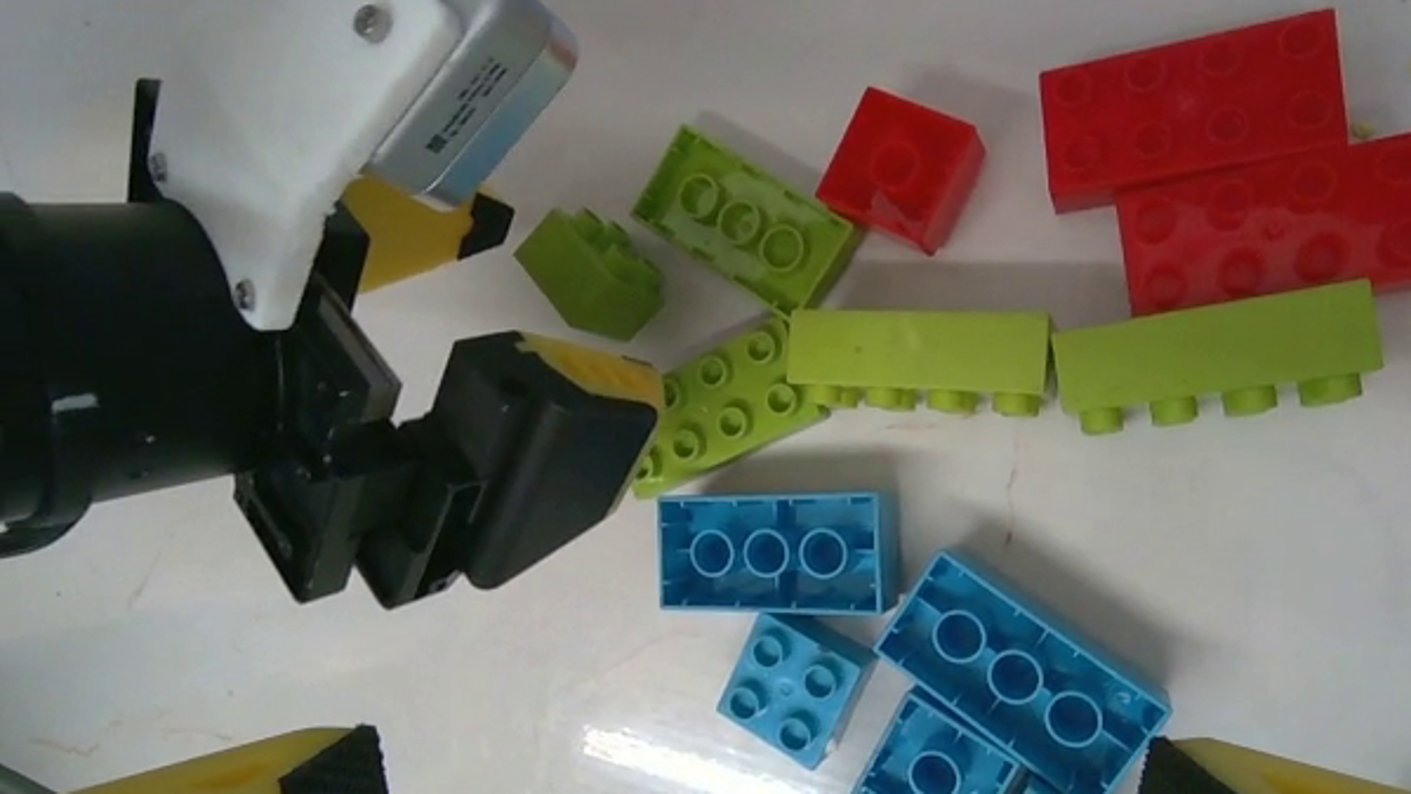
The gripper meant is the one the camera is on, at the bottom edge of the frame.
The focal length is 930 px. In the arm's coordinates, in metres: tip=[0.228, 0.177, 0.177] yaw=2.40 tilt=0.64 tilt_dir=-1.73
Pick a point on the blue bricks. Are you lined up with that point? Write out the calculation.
Blue bricks: pixel (988, 705)
Spot straight below the gripper: (982, 610)
Gap right in the picture ≈ 0.002 m
Gap up in the picture ≈ -0.024 m
Picture right, in the arm's axes = (cos(yaw), sin(yaw)) = (cos(2.40), sin(2.40)) = (-0.737, 0.675)
Picture up, in the arm's axes = (-sin(yaw), cos(yaw)) = (-0.675, -0.737)
Move = gap right * picture right + gap up * picture up = 0.002 * (-0.737, 0.675) + (-0.024) * (-0.675, -0.737) = (0.015, 0.019) m
New position = tip + move = (0.228, 0.177) + (0.015, 0.019) = (0.243, 0.196) m
Length of the move = sqrt(0.015^2 + 0.019^2) = 0.024 m
Lined up (within 0.02 m)? 0.024 >= 0.02, so no
